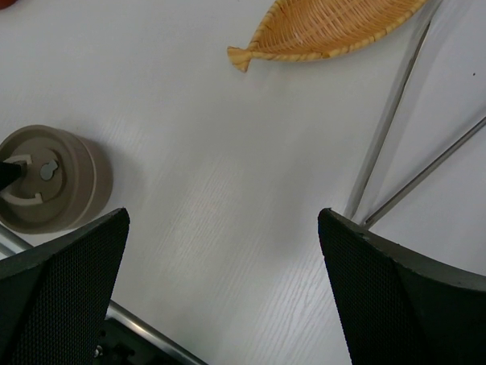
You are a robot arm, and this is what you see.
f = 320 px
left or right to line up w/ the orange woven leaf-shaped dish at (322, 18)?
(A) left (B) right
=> B
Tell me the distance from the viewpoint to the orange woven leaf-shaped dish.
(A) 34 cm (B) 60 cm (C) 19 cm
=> A
